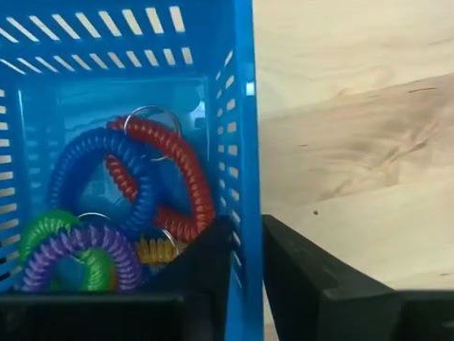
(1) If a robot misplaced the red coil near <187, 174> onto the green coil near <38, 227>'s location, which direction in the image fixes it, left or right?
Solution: right
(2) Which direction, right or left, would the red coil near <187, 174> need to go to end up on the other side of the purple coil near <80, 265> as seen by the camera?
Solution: left
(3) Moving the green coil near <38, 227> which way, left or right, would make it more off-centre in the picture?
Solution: left
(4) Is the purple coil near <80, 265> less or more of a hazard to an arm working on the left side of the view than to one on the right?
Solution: more
